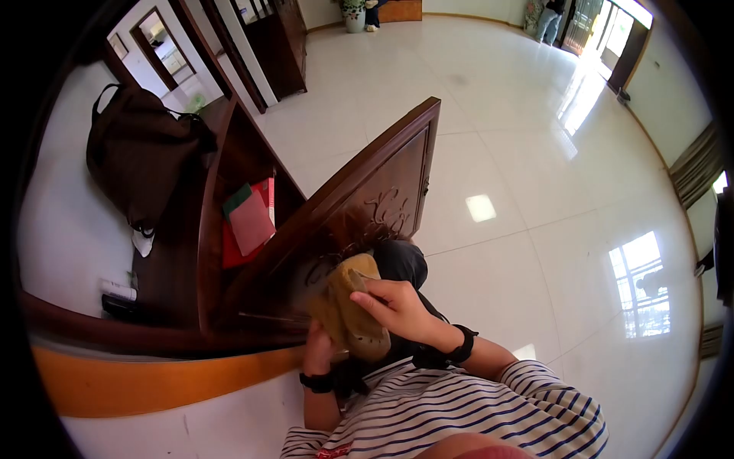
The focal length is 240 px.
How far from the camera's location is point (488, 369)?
32.1 centimetres

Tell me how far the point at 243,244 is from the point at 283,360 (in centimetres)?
43.5

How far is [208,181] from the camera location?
378 mm

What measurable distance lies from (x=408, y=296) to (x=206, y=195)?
41.5cm

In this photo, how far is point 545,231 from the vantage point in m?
1.73

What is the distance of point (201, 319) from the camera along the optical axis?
286 millimetres

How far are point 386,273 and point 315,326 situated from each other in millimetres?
299

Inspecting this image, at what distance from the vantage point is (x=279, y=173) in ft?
2.86

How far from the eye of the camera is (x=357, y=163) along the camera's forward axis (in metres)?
0.39

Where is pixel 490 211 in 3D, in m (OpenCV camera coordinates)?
(1.966, -0.582, 3.643)

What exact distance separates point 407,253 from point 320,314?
1.114ft

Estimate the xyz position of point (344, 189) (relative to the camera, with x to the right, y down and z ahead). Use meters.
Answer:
(-0.051, -0.095, 0.388)

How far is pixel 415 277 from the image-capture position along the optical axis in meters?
0.60

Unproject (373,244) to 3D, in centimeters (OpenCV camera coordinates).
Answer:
(-0.4, -0.4, 71.0)

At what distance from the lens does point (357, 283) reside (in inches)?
11.79

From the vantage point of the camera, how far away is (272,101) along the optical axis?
170.2 centimetres

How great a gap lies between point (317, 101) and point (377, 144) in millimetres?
1909

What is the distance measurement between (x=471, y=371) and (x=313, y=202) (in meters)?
0.38
